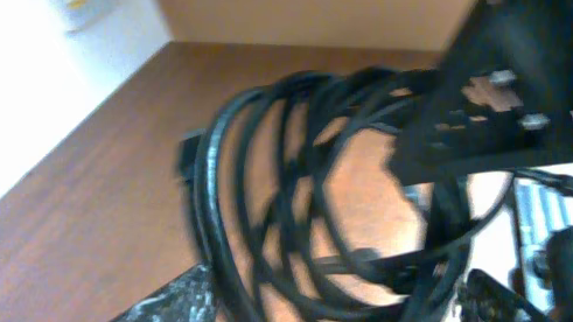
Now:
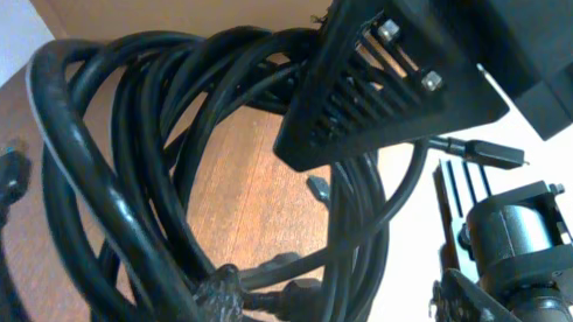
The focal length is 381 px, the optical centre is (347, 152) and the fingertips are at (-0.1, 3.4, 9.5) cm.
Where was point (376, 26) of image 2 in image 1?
[488, 74]
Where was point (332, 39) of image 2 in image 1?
[448, 81]
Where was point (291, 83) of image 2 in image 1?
[407, 112]
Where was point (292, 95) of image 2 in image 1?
[407, 122]
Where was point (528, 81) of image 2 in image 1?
out of view
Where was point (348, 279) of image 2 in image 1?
[432, 281]
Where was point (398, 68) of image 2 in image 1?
[503, 108]
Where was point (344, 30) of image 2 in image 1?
[460, 75]
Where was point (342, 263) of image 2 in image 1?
[427, 267]
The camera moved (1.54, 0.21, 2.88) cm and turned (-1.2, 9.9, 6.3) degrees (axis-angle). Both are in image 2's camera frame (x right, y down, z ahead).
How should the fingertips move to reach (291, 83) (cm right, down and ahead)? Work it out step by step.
In image 1: (407, 112)
Lens distortion: small
Corrected for the turn = (407, 112) rotated by (1.2, -9.9, -6.3) degrees = (336, 102)
Disparity in x = 336 − 291 = 45 px
Pixels from centre = 336 − 347 = -11 px
Depth = (focal length × move right − pixels from centre × move ahead) ÷ disparity = (381 × 1.54 − (-11) × 2.88) ÷ 45 = (586.74 − (-31.68)) ÷ 45 = 618.42 ÷ 45 = 13.7 cm
Right of the camera = (x − centre x) × depth ÷ focal length = (291 − 347) × 13.7 ÷ 381 = -2.0 cm
Down from the camera = (y − centre y) × depth ÷ focal length = (83 − 152) × 13.7 ÷ 381 = -2.5 cm
Offset = (right, down, depth) − fingertips = (-2.0, -2.5, 13.7) − (-0.1, 3.4, 9.5) = (-1.9, -5.9, 4.2) cm
Between the fingers? no
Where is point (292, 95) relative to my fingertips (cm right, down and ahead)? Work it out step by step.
In image 1: (407, 122)
Lens distortion: small
Corrected for the turn = (407, 122) rotated by (1.2, -9.9, -6.3) degrees = (337, 112)
Disparity in x = 337 − 292 = 45 px
Pixels from centre = 337 − 347 = -10 px
Depth = (focal length × move right − pixels from centre × move ahead) ÷ disparity = (381 × 1.54 − (-10) × 2.88) ÷ 45 = (586.74 − (-28.8)) ÷ 45 = 615.54 ÷ 45 = 13.7 cm
Right of the camera = (x − centre x) × depth ÷ focal length = (292 − 347) × 13.7 ÷ 381 = -2.0 cm
Down from the camera = (y − centre y) × depth ÷ focal length = (95 − 152) × 13.7 ÷ 381 = -2.0 cm
Offset = (right, down, depth) − fingertips = (-2.0, -2.0, 13.7) − (-0.1, 3.4, 9.5) = (-1.9, -5.4, 4.2) cm
Between the fingers? no
